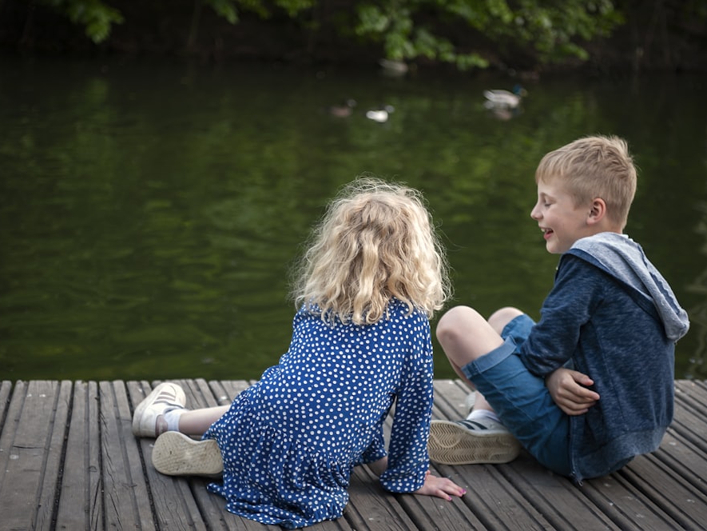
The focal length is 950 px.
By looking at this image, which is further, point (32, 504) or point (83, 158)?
point (83, 158)

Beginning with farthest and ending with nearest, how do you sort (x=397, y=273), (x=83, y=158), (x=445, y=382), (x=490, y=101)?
(x=490, y=101), (x=83, y=158), (x=445, y=382), (x=397, y=273)

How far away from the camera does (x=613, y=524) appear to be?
2822mm

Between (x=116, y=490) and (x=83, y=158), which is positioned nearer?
(x=116, y=490)

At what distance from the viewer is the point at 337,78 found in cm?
1733

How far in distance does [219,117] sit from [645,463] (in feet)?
32.2

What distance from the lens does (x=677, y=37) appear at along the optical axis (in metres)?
23.1

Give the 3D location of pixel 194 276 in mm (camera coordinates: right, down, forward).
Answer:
(-1089, 74, 6478)

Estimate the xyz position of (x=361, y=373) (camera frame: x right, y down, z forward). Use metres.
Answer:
(0.02, 0.30, 2.68)

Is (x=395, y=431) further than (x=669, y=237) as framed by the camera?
No

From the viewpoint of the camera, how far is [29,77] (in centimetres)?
1402

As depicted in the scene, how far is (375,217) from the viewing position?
2705 millimetres

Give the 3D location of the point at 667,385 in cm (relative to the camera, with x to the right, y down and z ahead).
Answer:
(97, 37, 296)

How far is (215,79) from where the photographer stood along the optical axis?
1574 centimetres

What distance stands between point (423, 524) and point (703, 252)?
5.86 meters

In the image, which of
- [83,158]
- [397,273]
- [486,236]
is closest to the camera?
[397,273]

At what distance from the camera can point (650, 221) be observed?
28.7 feet

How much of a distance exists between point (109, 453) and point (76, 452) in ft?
0.36

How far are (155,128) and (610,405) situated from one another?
915 cm

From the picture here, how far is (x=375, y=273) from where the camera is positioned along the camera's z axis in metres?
2.66

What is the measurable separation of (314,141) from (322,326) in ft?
29.2

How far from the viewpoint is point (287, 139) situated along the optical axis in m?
11.4

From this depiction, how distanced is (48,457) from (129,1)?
17.7 meters
